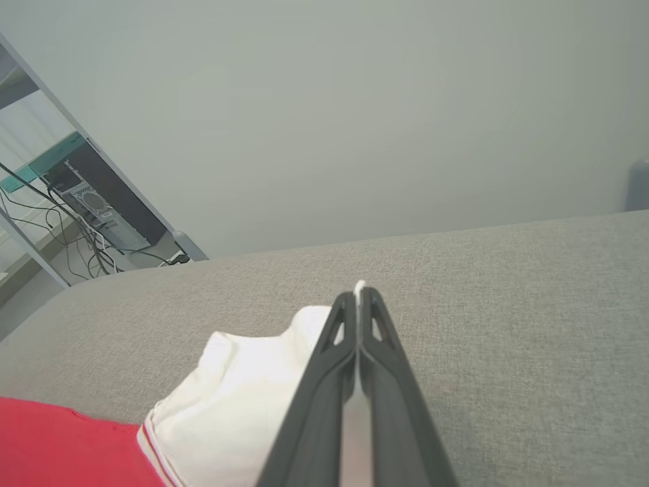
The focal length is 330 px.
Looking at this photo, what's the depth of point (276,141) (centimetres)?
Answer:
The depth of point (276,141) is 54.0 cm.
Depth reading at point (487,408) (centimetres)?
Answer:
From the viewpoint of this photo, point (487,408) is 16.1 cm away.
Point (8,280) is how far from the camera (centimetres)?
Answer:
Looking through the camera, point (8,280) is about 138.5 cm away.
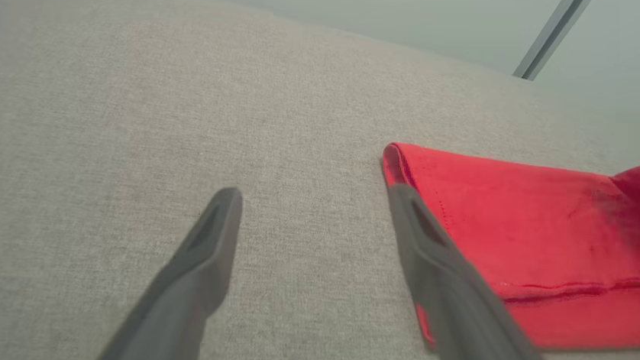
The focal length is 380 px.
Looking at this photo, what's the depth of point (28,102) (centimetres)?
Answer:
The depth of point (28,102) is 21.4 cm.
Depth reading at point (18,348) (centimetres)?
Answer:
From the viewpoint of this photo, point (18,348) is 14.0 cm away.
Point (279,258) is how far from the camera (centimetres)?
Answer:
Looking through the camera, point (279,258) is about 19.1 cm away.
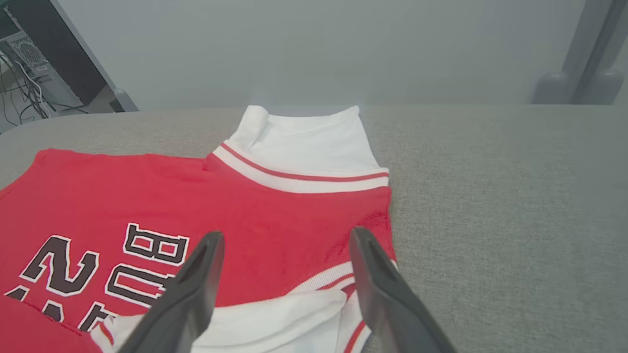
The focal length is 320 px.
Looking at this photo, what's the depth of point (434,59) (centimetres)?
Answer:
The depth of point (434,59) is 52.8 cm.
Depth reading at point (593,164) (centimetres)?
Answer:
From the viewpoint of this photo, point (593,164) is 23.8 cm away.
Point (599,35) is how far from the camera (centimetres)?
Answer:
Looking through the camera, point (599,35) is about 44.7 cm away.
